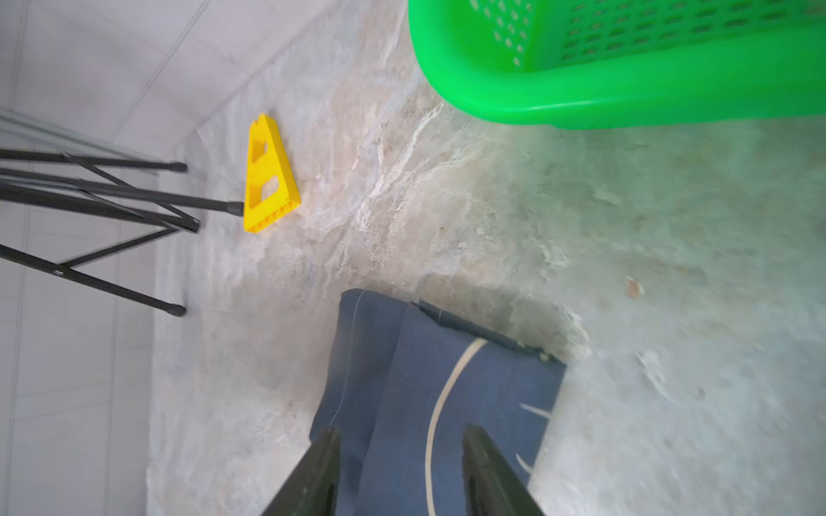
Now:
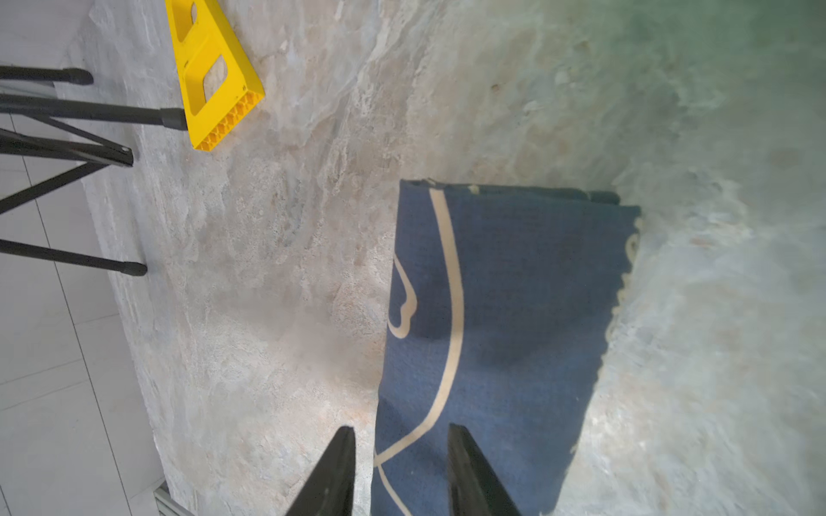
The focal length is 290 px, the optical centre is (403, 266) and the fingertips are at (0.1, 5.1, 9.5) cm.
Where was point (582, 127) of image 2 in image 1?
[492, 263]
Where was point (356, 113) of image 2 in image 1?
[357, 227]
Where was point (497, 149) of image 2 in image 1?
[441, 268]
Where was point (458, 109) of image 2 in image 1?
[420, 237]
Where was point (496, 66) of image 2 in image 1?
[443, 216]
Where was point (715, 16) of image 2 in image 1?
[560, 214]
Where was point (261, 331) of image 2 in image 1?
[263, 378]
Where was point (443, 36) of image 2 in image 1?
[414, 192]
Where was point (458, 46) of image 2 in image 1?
[423, 200]
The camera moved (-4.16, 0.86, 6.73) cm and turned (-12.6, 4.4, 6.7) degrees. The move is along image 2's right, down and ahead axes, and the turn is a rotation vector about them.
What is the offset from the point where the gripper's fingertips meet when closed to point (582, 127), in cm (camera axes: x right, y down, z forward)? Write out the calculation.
Same point in image 1: (492, 263)
Lens distortion: small
With the camera's turn undone = (492, 263) rotated by (12.6, -4.4, -6.7) degrees = (466, 190)
Parallax in x = 466 − 582 = -116 px
Pixels from centre = 466 − 403 = 63 px
Depth = (focal length × move right − pixels from centre × move ahead) / parallax = (290 × (-4.16) − 63 × 6.73) / (-116) = (-1206.4 − 423.99) / (-116) = -1630.39 / (-116) = 14.1 cm
Right of the camera ≈ 8.7 cm
Down from the camera ≈ -6.4 cm
From the fingertips = (right, down, depth) − fingertips = (8.7, -6.4, 14.1) − (0.1, 5.1, 9.5) = (8.6, -11.5, 4.6) cm
Between the fingers? no
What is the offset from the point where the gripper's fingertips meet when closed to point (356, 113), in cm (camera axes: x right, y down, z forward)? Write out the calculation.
Same point in image 1: (357, 227)
Lens distortion: small, but non-square pixels can throw off triangulation
Depth by eye ≈ 20.3 cm
Right of the camera ≈ -3.3 cm
Down from the camera ≈ -10.1 cm
From the fingertips = (right, down, depth) − fingertips = (-3.3, -10.1, 20.3) − (0.1, 5.1, 9.5) = (-3.4, -15.2, 10.8) cm
Between the fingers? no
